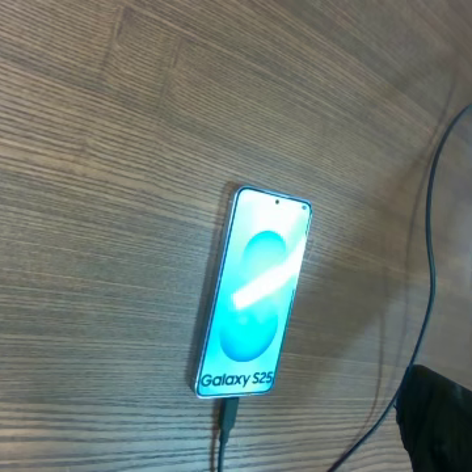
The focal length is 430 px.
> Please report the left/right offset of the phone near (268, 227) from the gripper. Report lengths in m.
right: 0.049 meters
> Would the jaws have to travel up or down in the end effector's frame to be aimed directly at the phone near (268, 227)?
down
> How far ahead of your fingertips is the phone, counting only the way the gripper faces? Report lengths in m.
0.194 meters
